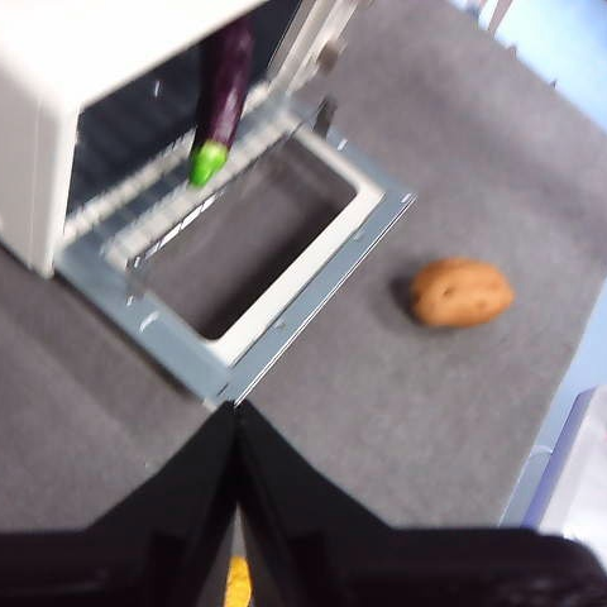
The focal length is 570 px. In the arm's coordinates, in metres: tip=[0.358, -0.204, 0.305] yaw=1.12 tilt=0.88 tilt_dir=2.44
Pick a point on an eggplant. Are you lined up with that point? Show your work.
Eggplant: at (228, 49)
Where the gripper would land if it went straight down: (110, 552)
Gap right in the picture ≈ 0.040 m
Gap up in the picture ≈ 0.325 m
Picture right, in the arm's axes = (cos(yaw), sin(yaw)) = (cos(1.12), sin(1.12)) = (0.436, 0.900)
Picture up, in the arm's axes = (-sin(yaw), cos(yaw)) = (-0.900, 0.436)
Move = gap right × picture right + gap up × picture up = 0.040 × (0.436, 0.900) + 0.325 × (-0.900, 0.436) = (-0.275, 0.178) m
New position = tip + move = (0.358, -0.204) + (-0.275, 0.178) = (0.083, -0.026) m
Distance to move = √((-0.275)² + 0.178²) = 0.328 m
Lined up (within 0.02 m)? 0.328 ≥ 0.02, so no
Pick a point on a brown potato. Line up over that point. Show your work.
Brown potato: at (458, 291)
Where the gripper would land if it went straight down: (110, 552)
Gap right in the picture ≈ 0.271 m
Gap up in the picture ≈ 0.207 m
Picture right, in the arm's axes = (cos(yaw), sin(yaw)) = (cos(1.12), sin(1.12)) = (0.436, 0.900)
Picture up, in the arm's axes = (-sin(yaw), cos(yaw)) = (-0.900, 0.436)
Move = gap right × picture right + gap up × picture up = 0.271 × (0.436, 0.900) + 0.207 × (-0.900, 0.436) = (-0.068, 0.334) m
New position = tip + move = (0.358, -0.204) + (-0.068, 0.334) = (0.290, 0.130) m
Distance to move = √((-0.068)² + 0.334²) = 0.341 m
Lined up already (within 0.02 m)? 0.341 ≥ 0.02, so no
